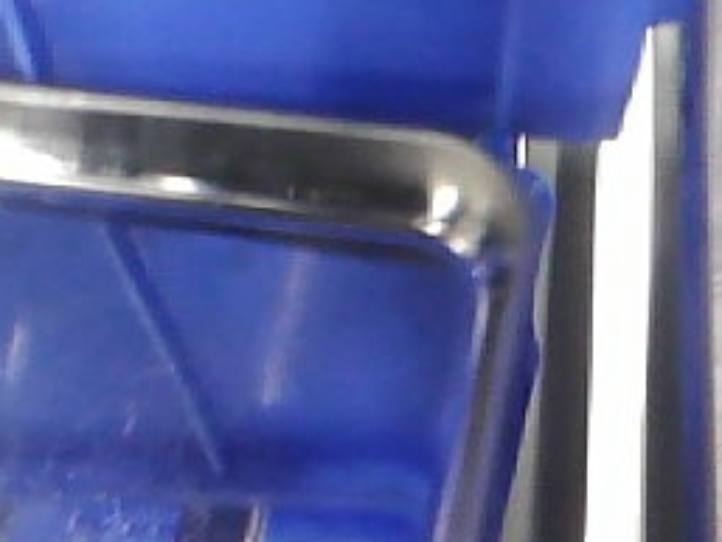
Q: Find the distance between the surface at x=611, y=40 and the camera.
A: about 28.5 cm
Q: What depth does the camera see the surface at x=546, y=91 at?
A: about 30.0 cm
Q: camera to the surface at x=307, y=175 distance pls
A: about 30.1 cm
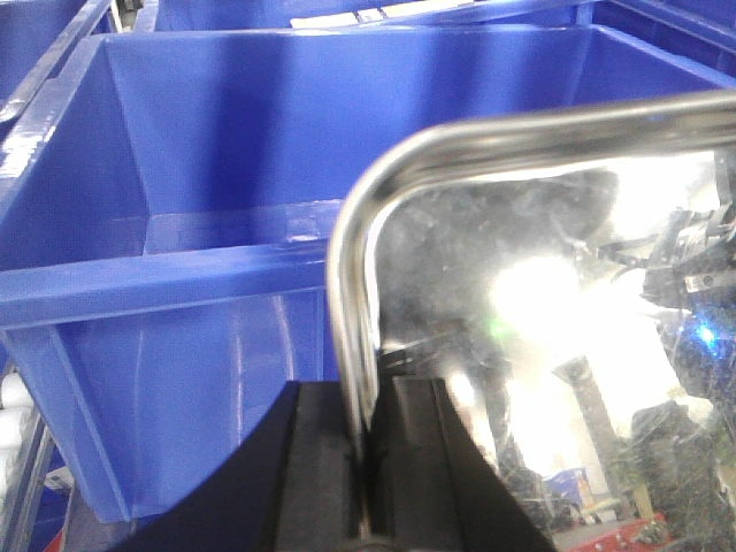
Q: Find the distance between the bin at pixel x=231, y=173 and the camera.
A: about 54.2 cm
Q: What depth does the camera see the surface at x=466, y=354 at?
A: about 14.1 cm
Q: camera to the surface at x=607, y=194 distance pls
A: about 14.3 cm
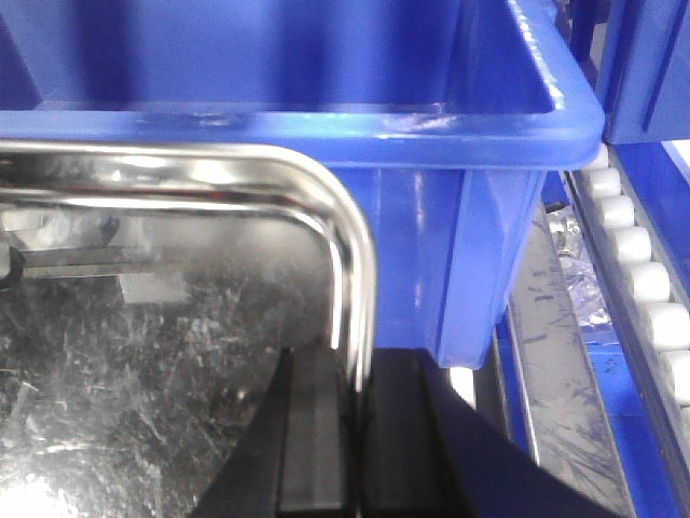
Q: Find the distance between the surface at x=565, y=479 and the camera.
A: about 24.6 cm
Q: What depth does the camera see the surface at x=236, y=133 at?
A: about 20.0 cm
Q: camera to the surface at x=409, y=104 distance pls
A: about 54.3 cm
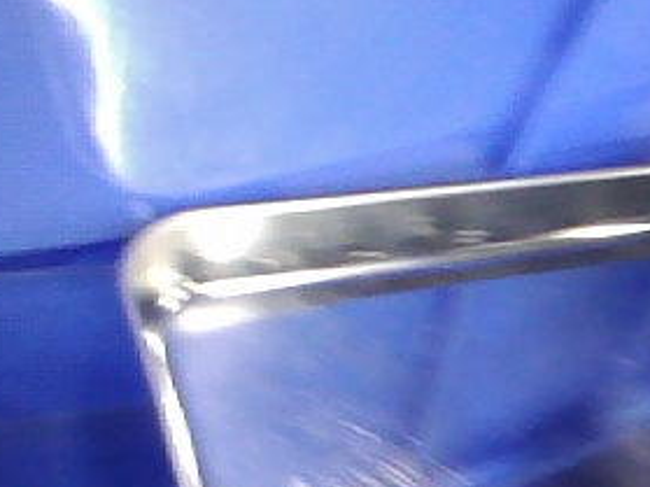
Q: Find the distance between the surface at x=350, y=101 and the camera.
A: about 30.1 cm
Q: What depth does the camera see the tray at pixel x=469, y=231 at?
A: about 35.1 cm
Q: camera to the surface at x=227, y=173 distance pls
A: about 30.5 cm
